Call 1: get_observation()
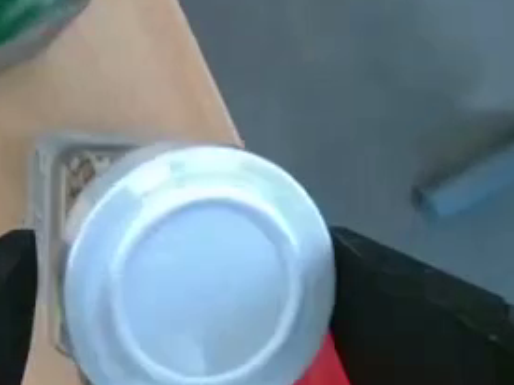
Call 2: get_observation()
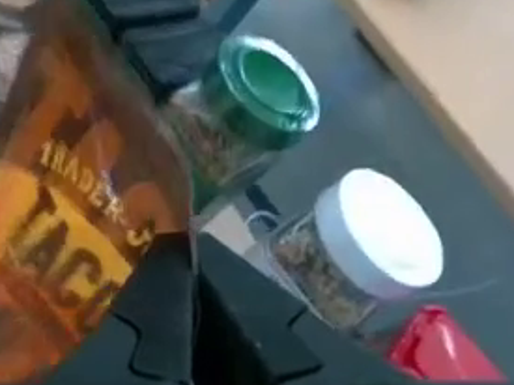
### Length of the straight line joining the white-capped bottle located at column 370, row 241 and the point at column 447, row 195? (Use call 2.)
230 centimeters

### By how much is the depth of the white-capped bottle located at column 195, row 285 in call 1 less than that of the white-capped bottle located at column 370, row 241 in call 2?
11 centimeters

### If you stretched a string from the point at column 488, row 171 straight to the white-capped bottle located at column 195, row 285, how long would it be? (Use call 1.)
140 centimeters

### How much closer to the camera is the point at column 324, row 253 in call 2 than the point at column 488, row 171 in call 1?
119 centimeters

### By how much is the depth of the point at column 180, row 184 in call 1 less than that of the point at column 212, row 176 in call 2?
13 centimeters

